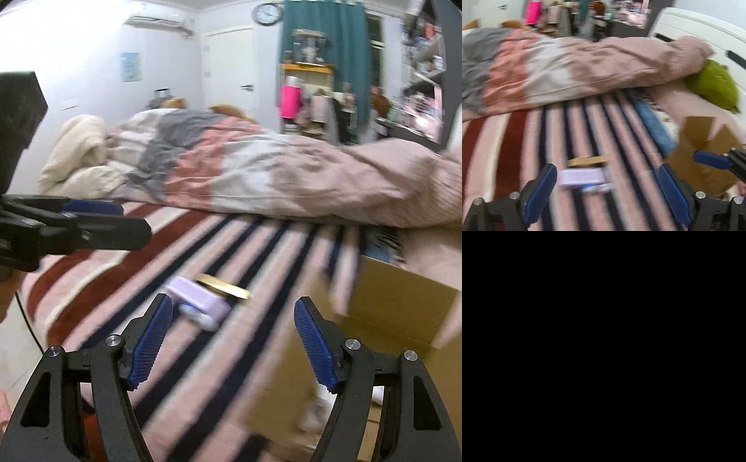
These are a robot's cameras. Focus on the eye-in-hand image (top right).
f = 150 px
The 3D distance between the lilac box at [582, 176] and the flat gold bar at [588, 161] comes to 2.0in.
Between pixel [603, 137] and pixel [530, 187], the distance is 13.7in.
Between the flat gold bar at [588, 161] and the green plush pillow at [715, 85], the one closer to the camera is the flat gold bar.
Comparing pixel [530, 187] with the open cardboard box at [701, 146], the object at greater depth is the open cardboard box at [701, 146].
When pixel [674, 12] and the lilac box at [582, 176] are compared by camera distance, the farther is pixel [674, 12].
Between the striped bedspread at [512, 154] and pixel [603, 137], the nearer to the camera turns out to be the striped bedspread at [512, 154].
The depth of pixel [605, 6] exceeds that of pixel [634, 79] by 49.6in.
